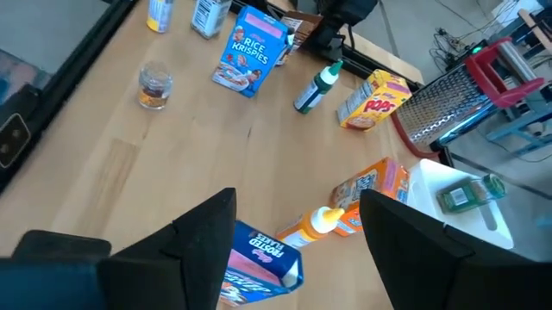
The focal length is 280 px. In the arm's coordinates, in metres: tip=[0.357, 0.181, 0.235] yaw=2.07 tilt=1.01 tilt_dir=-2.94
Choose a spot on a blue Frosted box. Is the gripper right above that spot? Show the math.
Blue Frosted box: pixel (260, 259)
Going straight down, the gripper lands at: (185, 287)
Offset right in the image ~ 0.038 m
Offset up in the image ~ 0.009 m
Image right, in the arm's axes = (cos(yaw), sin(yaw)) = (cos(2.07), sin(2.07)) = (-0.479, 0.878)
Image up, in the arm's axes = (-sin(yaw), cos(yaw)) = (-0.878, -0.479)
Move = offset right * image right + offset up * image up = 0.038 * (-0.479, 0.878) + 0.009 * (-0.878, -0.479) = (-0.026, 0.029) m
New position = tip + move = (0.357, 0.181) + (-0.026, 0.029) = (0.331, 0.210) m
Length of the move = sqrt((-0.026)**2 + 0.029**2) = 0.039 m
Lined up (within 0.02 m)? 0.039 >= 0.02, so no
